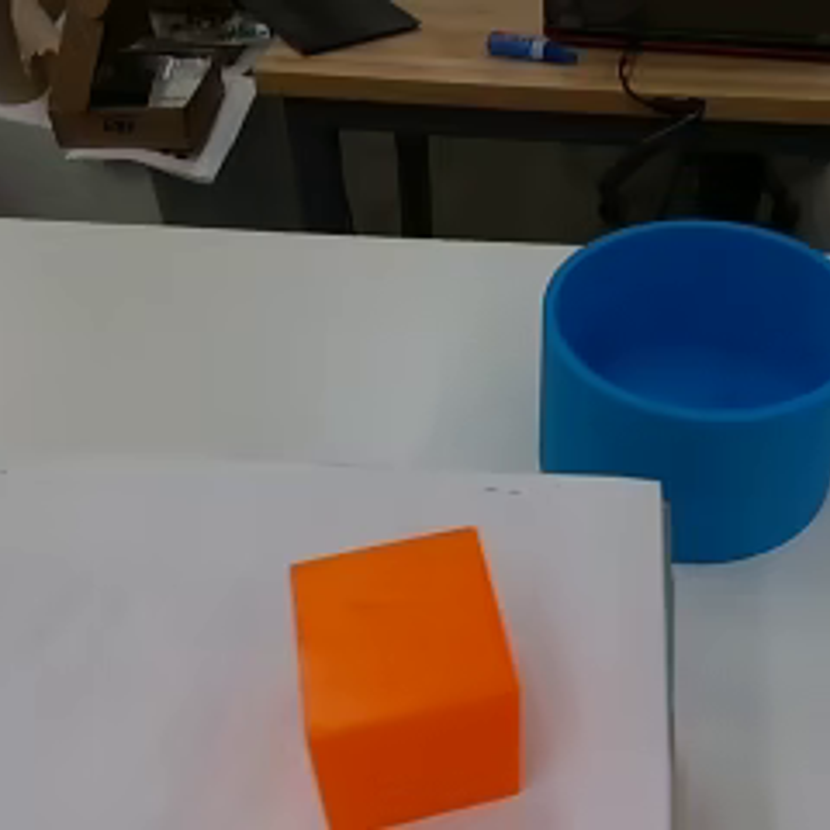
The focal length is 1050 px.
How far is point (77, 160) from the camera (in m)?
1.579
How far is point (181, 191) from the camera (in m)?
1.602
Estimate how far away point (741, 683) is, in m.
0.494
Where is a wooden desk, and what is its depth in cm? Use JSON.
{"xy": [444, 74], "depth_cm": 122.0}
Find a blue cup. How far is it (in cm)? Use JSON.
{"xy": [714, 371], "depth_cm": 64.1}
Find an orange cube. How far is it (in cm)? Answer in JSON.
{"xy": [409, 676], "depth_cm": 24.7}
